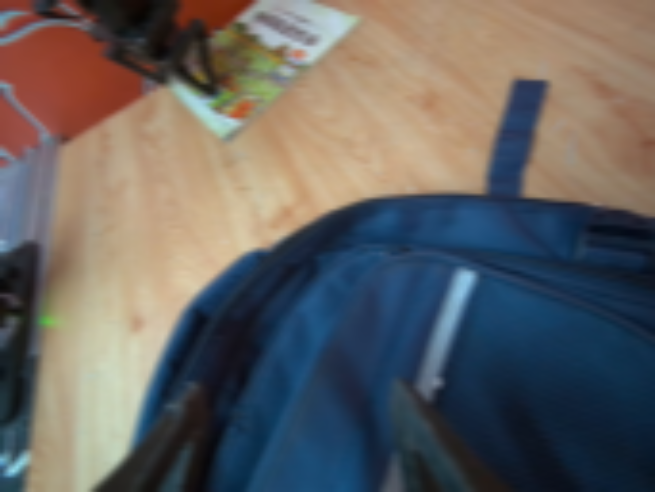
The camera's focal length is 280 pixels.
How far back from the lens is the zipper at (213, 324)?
14.4 cm.
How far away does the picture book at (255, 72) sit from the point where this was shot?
36.2 cm.
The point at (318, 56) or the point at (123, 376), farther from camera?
The point at (318, 56).
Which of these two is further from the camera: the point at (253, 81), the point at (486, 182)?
The point at (253, 81).
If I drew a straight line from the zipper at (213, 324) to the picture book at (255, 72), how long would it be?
34.2 cm.
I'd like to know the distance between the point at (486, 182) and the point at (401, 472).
21.1 cm.
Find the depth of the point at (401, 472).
9.3 cm.
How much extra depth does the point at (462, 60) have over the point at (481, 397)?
15.2 cm.
